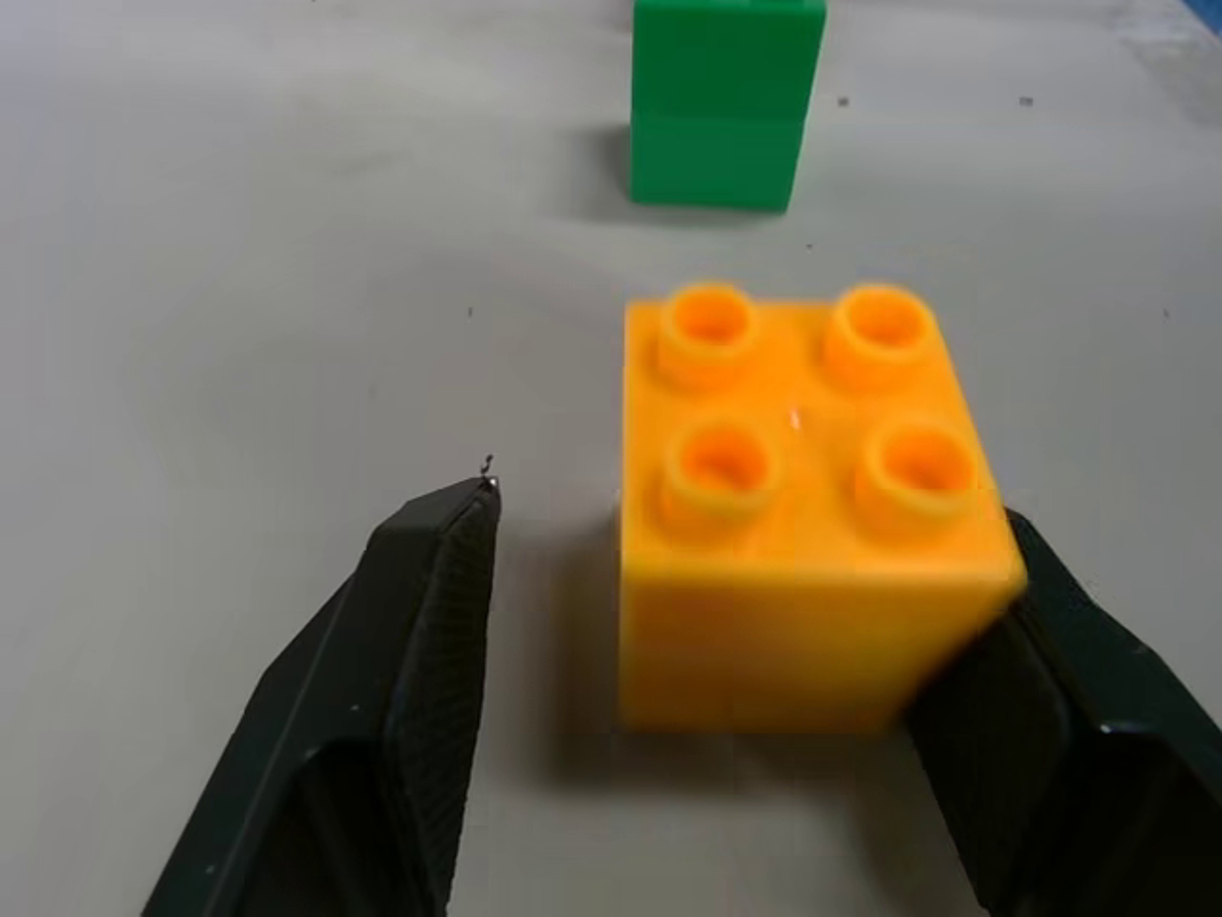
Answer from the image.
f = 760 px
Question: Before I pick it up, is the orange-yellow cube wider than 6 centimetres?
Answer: No

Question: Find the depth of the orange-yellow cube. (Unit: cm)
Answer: 6.3

